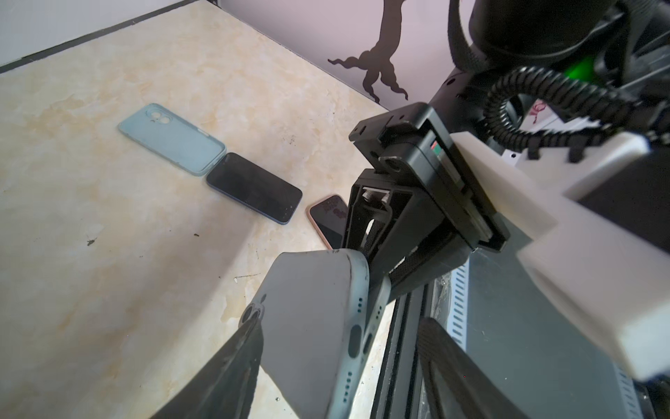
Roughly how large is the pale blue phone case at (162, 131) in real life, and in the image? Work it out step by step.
Physical size ≈ 15.8 cm
Endpoints: (133, 114), (215, 163)
Size in pixels = √((215 − 133)² + (163 − 114)²) = 96 px
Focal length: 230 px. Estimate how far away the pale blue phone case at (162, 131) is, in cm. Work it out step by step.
Distance from the camera = focal length × physical size / size in pixels = 230 × 15.8 / 96 = 37.9 cm
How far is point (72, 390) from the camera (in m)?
0.233
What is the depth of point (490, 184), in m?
0.109
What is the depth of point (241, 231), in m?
0.360
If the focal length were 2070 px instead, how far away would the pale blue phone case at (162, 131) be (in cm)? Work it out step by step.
Distance from the camera = focal length × physical size / size in pixels = 2070 × 15.8 / 96 = 340.7 cm
